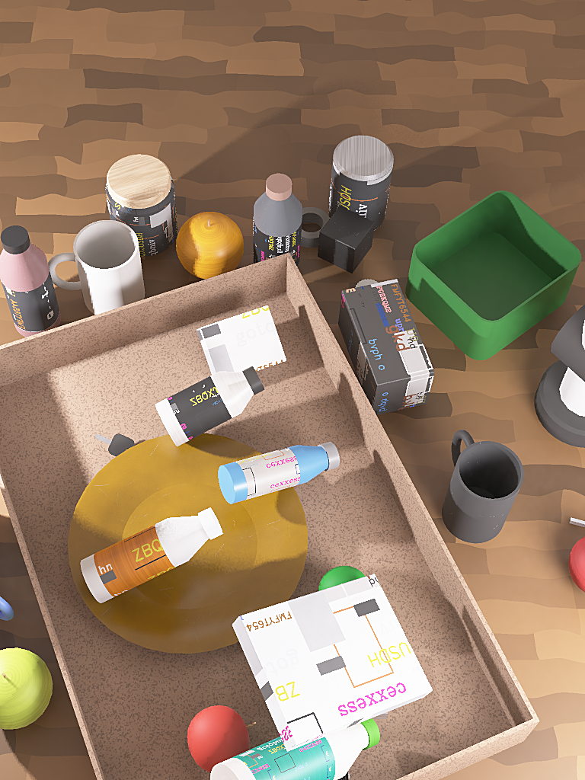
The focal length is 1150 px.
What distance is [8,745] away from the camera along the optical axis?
3.715 feet

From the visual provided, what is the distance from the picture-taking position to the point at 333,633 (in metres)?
1.099

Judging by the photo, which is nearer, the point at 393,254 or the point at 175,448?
the point at 175,448

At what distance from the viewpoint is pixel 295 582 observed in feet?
3.943

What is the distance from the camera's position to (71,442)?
4.281ft

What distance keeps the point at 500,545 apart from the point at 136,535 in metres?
0.397

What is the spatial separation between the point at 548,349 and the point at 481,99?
0.418 meters

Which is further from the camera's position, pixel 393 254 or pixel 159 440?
pixel 393 254

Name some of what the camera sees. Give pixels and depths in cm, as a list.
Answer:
- bin [491,274]: 144.6 cm
- bottle [302,759]: 103.8 cm

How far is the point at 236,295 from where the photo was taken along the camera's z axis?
1384 millimetres

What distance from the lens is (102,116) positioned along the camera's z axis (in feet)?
5.145

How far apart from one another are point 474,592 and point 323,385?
300 millimetres

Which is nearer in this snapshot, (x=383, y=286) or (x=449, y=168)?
(x=383, y=286)

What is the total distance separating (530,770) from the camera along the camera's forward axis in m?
1.135

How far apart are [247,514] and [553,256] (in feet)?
1.649

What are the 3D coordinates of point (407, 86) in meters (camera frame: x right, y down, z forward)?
(0.161, -0.427, 1.616)

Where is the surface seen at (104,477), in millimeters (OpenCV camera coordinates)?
(-206, 96, 1260)

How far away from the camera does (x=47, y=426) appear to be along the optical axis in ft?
4.313
